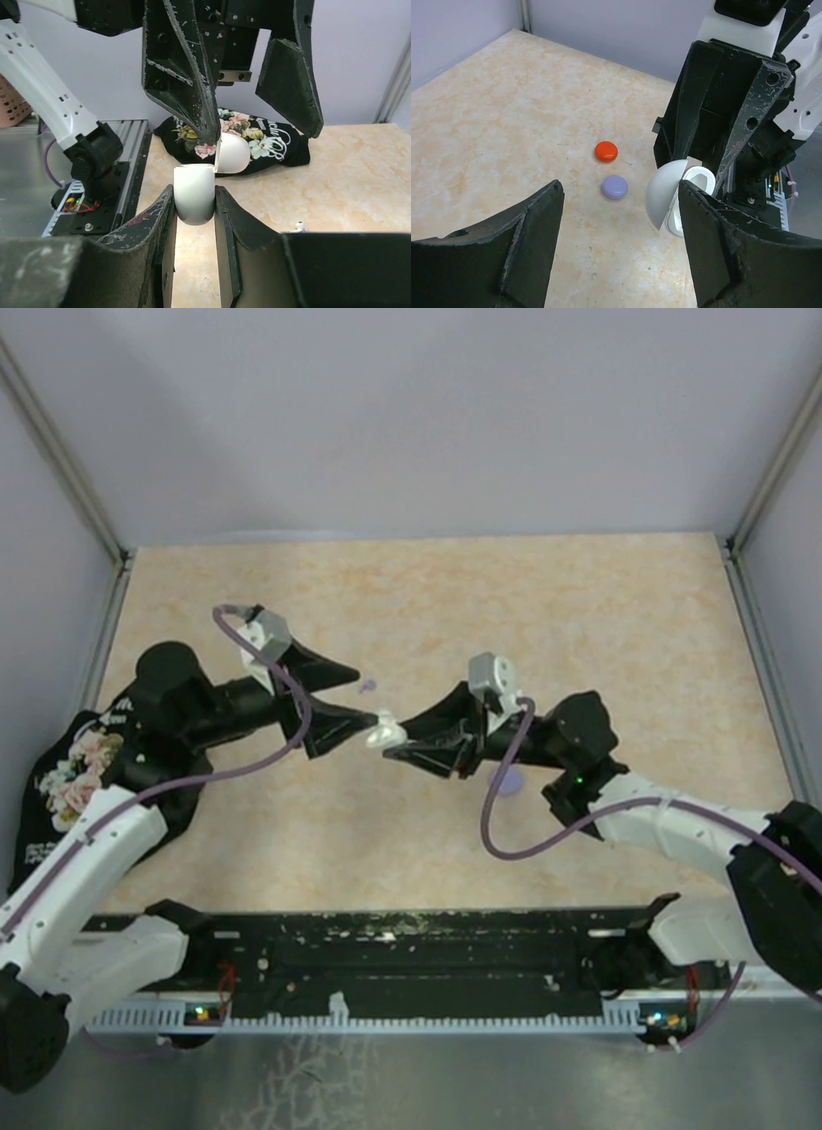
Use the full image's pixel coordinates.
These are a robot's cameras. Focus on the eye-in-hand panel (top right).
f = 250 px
The arm's lateral step to align the jaws with the red disc case seen at x=607, y=152 is 3 cm left.
The TCP must translate sideways to align with the lilac disc case seen at x=615, y=187, by 1 cm left.
Looking through the camera, the lilac disc case seen at x=615, y=187 is about 47 cm away.
For the fingertips to be even with the red disc case seen at x=607, y=152, the arm must advance 26 cm.
